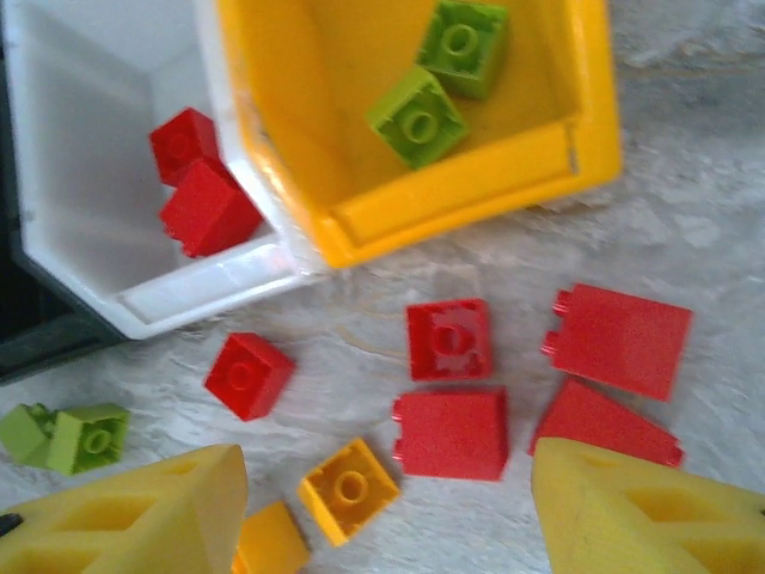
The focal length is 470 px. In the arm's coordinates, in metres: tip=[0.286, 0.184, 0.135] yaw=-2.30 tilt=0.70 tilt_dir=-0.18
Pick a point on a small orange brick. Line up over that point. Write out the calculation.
Small orange brick: at (349, 488)
Spot straight below the gripper: (482, 411)
Gap right in the picture ≈ -0.064 m
Gap up in the picture ≈ -0.037 m
Picture right, in the arm's axes = (cos(yaw), sin(yaw)) = (cos(-2.30), sin(-2.30)) = (-0.666, -0.746)
Picture up, in the arm's axes = (-sin(yaw), cos(yaw)) = (0.746, -0.666)
Move = gap right * picture right + gap up * picture up = -0.064 * (-0.666, -0.746) + (-0.037) * (0.746, -0.666) = (0.015, 0.072) m
Goal = tip + move = (0.286, 0.184) + (0.015, 0.072) = (0.301, 0.256) m
Length of the move = sqrt(0.015^2 + 0.072^2) = 0.074 m
Lined up before the move (within 0.02 m)? 0.074 >= 0.02, so no
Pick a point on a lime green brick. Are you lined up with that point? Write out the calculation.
Lime green brick: at (78, 437)
Spot straight below the gripper: (482, 411)
Gap right in the picture ≈ -0.219 m
Gap up in the picture ≈ -0.020 m
Picture right, in the arm's axes = (cos(yaw), sin(yaw)) = (cos(-2.30), sin(-2.30)) = (-0.666, -0.746)
Picture up, in the arm's axes = (-sin(yaw), cos(yaw)) = (0.746, -0.666)
Move = gap right * picture right + gap up * picture up = -0.219 * (-0.666, -0.746) + (-0.020) * (0.746, -0.666) = (0.131, 0.177) m
Goal = tip + move = (0.286, 0.184) + (0.131, 0.177) = (0.417, 0.361) m
Length of the move = sqrt(0.131^2 + 0.177^2) = 0.220 m
Lined up (within 0.02 m)? 0.220 >= 0.02, so no
